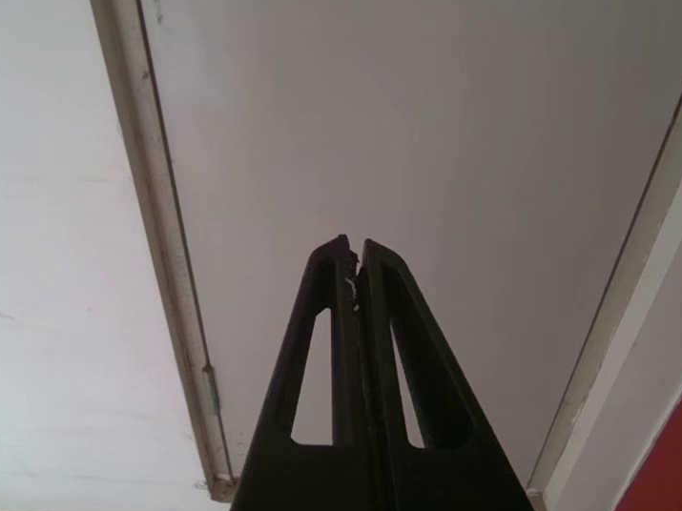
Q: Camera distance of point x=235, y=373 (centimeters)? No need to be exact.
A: 86 cm
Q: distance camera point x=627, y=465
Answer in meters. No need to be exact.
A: 0.90 m
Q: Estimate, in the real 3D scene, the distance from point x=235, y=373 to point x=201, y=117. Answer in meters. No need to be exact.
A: 0.39 m
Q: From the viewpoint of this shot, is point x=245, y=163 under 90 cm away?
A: yes
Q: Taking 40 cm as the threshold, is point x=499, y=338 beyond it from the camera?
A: yes
